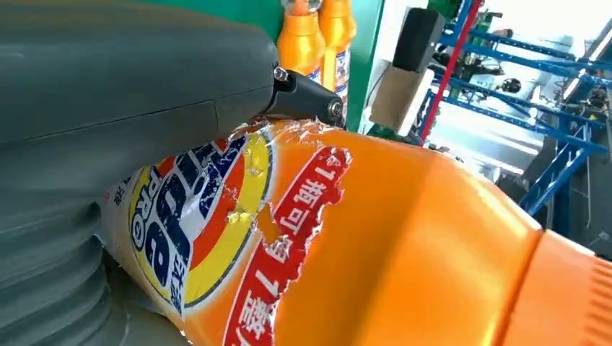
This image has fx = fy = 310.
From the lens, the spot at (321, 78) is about 57.0 centimeters away.
